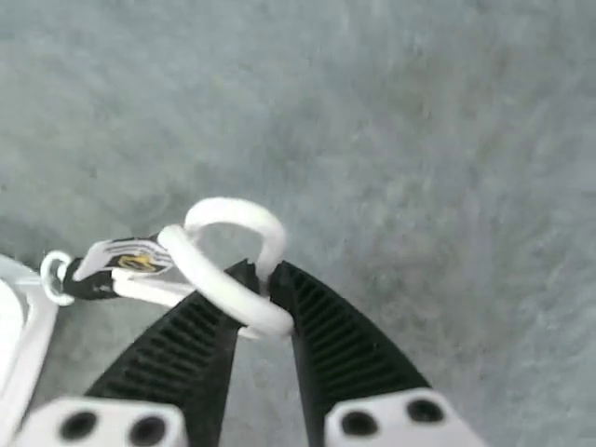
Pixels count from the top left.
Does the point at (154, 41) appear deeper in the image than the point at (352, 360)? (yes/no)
Yes
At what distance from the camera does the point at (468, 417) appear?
About 25.5 cm
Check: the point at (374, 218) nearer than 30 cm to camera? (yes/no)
Yes
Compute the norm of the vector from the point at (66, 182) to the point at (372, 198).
About 14.7 cm
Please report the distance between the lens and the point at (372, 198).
About 21.1 cm
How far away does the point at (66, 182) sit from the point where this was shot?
About 20.0 cm
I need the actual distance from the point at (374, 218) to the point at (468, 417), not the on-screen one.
About 14.2 cm
